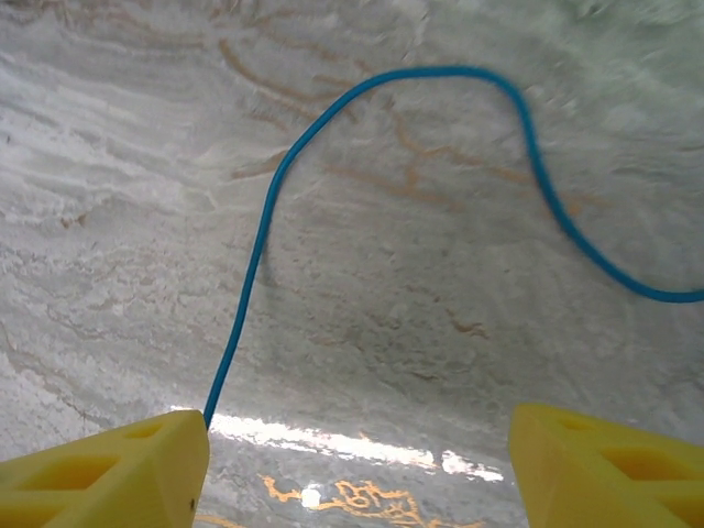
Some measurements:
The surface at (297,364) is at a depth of 15.0 cm.
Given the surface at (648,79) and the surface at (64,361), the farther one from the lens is the surface at (64,361).
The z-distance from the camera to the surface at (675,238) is 12.9 cm.
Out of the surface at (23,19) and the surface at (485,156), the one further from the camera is the surface at (23,19).
